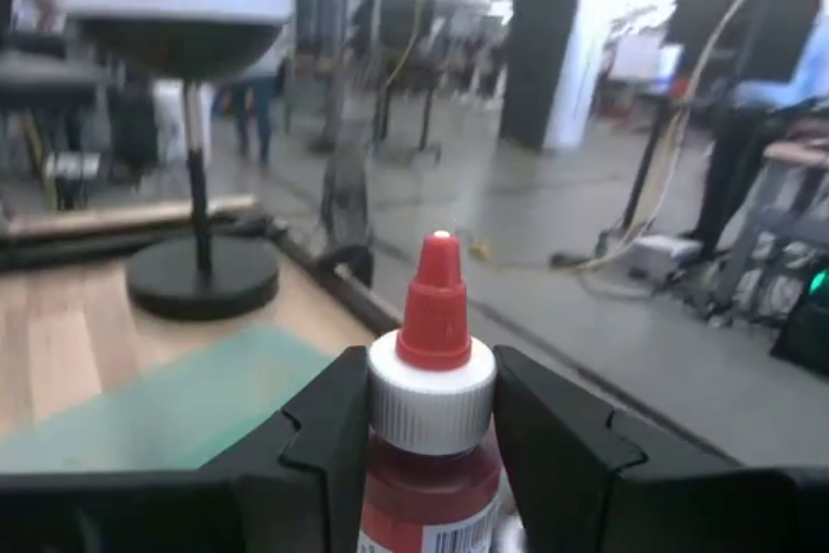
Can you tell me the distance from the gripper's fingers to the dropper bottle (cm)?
around 2.0 cm

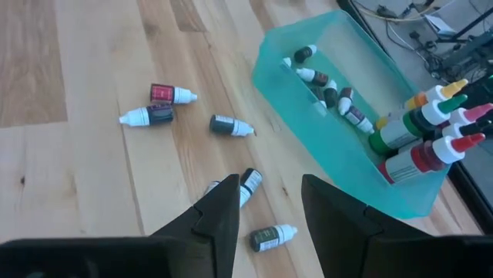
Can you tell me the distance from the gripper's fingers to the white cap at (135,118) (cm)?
around 17.7 cm

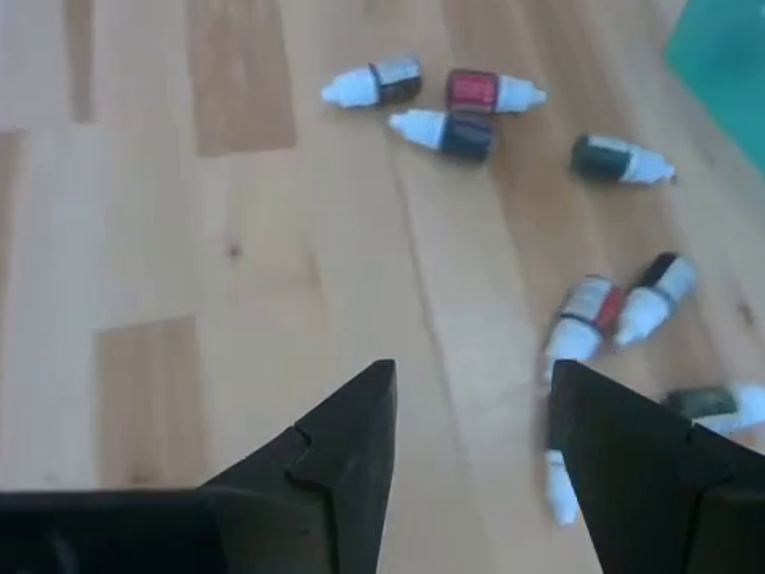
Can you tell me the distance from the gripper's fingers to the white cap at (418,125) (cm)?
around 16.1 cm

